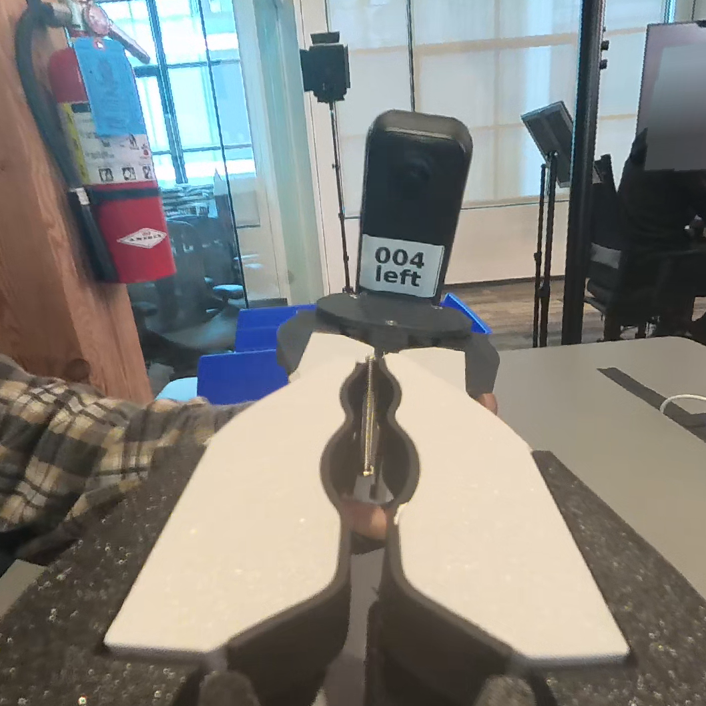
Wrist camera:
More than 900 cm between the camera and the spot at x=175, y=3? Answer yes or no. No
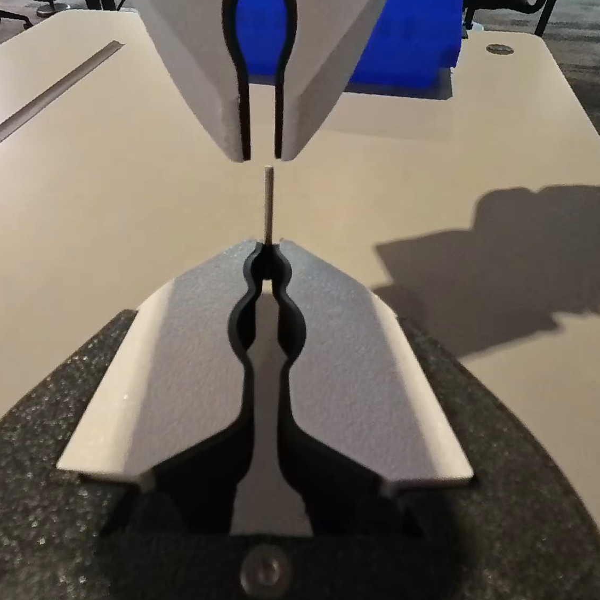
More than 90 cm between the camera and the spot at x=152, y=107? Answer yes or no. No
